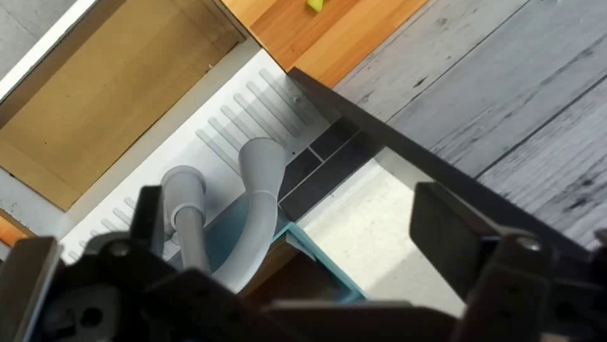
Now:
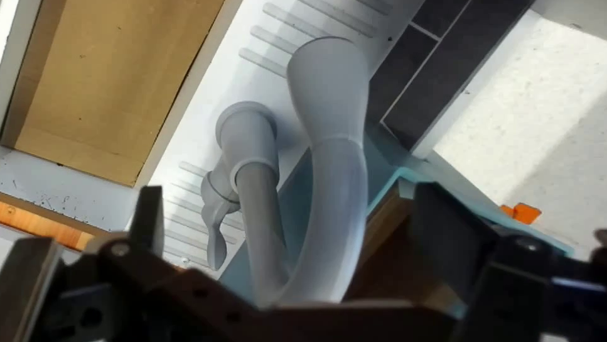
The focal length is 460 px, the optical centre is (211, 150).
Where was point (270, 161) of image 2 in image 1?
[202, 209]
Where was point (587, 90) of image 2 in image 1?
hidden
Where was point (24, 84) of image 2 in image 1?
[12, 102]
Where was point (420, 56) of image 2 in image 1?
[310, 169]
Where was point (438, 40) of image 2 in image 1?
[322, 162]
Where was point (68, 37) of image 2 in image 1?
[63, 79]
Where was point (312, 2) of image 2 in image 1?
[253, 114]
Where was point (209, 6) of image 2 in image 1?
[176, 92]
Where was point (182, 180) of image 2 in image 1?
[122, 212]
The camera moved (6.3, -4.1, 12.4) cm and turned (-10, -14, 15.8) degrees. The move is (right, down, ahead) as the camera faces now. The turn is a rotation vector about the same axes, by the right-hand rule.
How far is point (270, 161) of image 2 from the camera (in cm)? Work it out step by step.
Same point in image 1: (202, 209)
Lens distortion: small
Without the rotation = (202, 209) rotated by (10, 14, -15.8) degrees = (320, 114)
Disparity in x = 320 - 270 = 50 px
Pixels from centre = 320 - 211 = 109 px
Depth = (focal length * move right - pixels from centre * move ahead) / disparity = (460 * 6.3 - 109 * 12.4) / 50 = (2898 - 1351.6) / 50 = 1546.4 / 50 = 30.9 cm
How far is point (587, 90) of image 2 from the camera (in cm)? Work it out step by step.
Same point in image 1: hidden, so can't triangulate
Estimated depth ~ 88.8 cm
